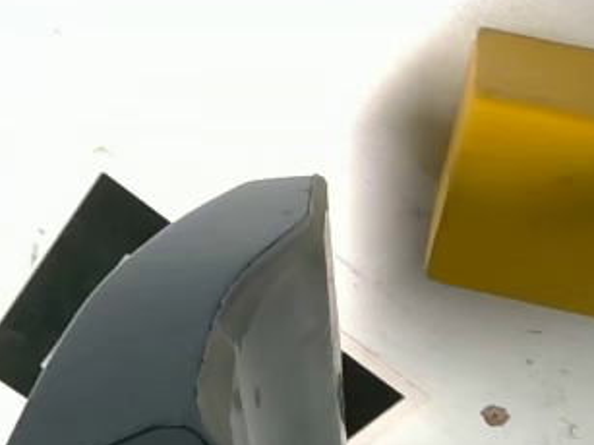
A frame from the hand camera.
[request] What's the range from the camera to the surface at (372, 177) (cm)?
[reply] about 18.6 cm
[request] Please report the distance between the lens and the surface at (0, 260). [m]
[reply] about 0.228 m
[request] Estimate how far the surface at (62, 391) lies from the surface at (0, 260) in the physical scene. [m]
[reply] about 0.159 m
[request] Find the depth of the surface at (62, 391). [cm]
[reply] about 8.2 cm
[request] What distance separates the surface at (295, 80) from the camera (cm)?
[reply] about 17.8 cm
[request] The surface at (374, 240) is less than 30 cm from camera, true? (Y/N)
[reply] Y
